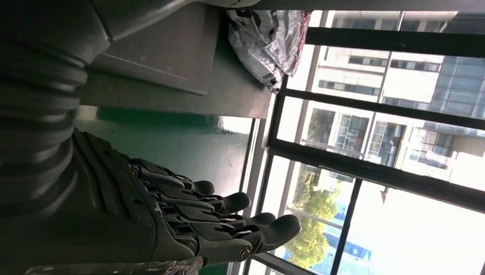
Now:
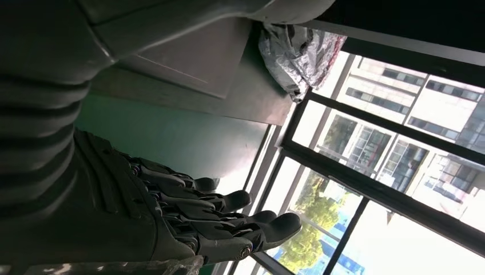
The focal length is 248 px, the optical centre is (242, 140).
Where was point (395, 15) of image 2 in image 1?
out of view
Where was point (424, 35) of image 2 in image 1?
out of view
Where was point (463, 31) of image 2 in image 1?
out of view
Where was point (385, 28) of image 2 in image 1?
out of view
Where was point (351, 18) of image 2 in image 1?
out of view
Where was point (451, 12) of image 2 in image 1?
out of view
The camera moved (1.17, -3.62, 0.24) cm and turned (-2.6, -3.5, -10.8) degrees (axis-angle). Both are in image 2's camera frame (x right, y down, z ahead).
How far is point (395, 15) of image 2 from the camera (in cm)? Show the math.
Same point in image 1: out of view, so can't triangulate
Estimated depth ~ 28.3 cm
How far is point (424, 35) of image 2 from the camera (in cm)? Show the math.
Same point in image 1: out of view, so can't triangulate
Estimated depth ~ 27.2 cm
